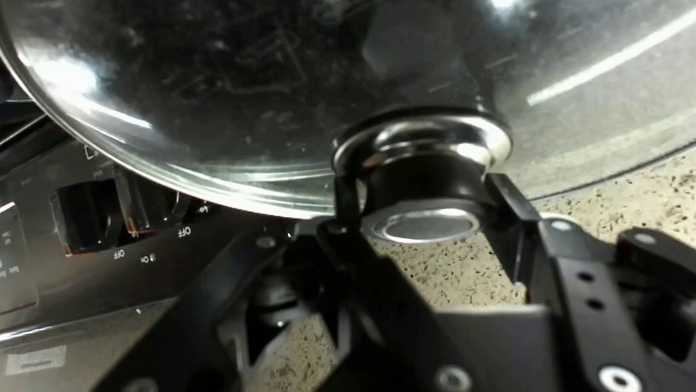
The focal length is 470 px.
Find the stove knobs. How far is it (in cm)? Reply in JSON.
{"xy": [86, 218], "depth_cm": 33.8}
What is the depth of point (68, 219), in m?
0.335
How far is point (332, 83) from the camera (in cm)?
14.6
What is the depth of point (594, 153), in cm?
18.2
